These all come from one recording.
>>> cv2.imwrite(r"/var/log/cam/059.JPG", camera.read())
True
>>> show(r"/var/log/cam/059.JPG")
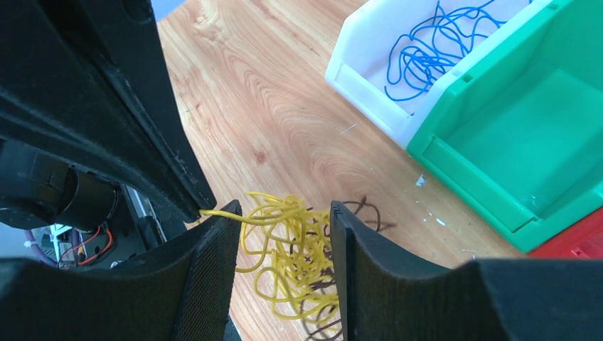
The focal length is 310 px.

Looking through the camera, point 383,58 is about fourteen inches away.
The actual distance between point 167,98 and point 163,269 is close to two inches.
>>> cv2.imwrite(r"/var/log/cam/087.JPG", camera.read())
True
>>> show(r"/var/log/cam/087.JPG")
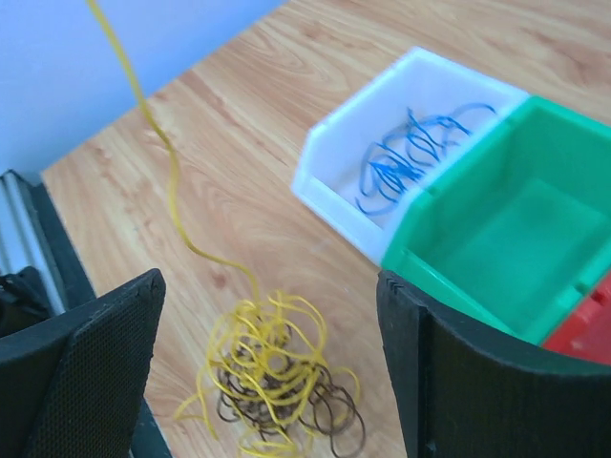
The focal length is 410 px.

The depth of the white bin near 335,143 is fifteen inches.
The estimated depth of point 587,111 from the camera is sixteen inches.
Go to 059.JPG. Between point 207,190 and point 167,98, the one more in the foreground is point 167,98.
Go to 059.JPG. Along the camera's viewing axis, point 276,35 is seventeen inches out.
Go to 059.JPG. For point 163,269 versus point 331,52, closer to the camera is point 163,269.
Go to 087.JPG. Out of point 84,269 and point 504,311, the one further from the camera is point 84,269.
